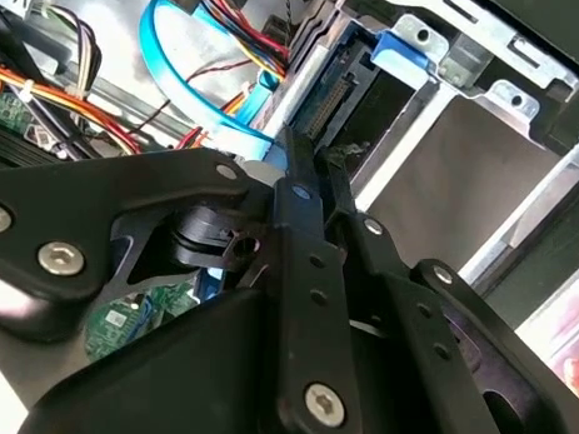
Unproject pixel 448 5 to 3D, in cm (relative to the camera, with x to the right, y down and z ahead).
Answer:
(4.1, -5.5, 12.7)

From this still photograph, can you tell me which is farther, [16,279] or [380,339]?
[380,339]

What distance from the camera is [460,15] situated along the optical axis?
129 millimetres

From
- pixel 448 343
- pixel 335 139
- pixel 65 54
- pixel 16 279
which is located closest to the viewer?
pixel 16 279

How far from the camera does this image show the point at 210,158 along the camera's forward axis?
0.375 feet

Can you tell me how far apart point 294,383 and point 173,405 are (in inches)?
0.62

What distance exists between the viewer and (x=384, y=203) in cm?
31.0

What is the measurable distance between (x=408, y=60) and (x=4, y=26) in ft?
0.532

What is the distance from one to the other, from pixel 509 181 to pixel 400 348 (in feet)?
0.389

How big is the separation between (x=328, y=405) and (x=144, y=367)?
0.081 feet

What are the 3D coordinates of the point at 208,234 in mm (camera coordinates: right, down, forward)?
(-18, 4, 112)

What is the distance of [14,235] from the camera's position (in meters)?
0.069

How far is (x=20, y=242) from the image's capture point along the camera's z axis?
6.8cm

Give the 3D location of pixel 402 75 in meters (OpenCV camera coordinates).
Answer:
(0.032, -0.041, 0.142)

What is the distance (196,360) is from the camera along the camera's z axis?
0.230 feet

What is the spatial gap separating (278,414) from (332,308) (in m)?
0.024

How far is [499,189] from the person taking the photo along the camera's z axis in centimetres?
18.8

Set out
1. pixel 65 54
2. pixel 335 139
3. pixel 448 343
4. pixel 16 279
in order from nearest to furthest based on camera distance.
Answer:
pixel 16 279, pixel 448 343, pixel 335 139, pixel 65 54

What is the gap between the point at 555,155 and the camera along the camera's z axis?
0.154 m

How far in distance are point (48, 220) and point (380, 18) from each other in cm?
11.2

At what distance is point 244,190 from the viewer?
0.113 m

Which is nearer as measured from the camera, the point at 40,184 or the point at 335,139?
the point at 40,184

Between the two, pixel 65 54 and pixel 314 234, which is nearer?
pixel 314 234
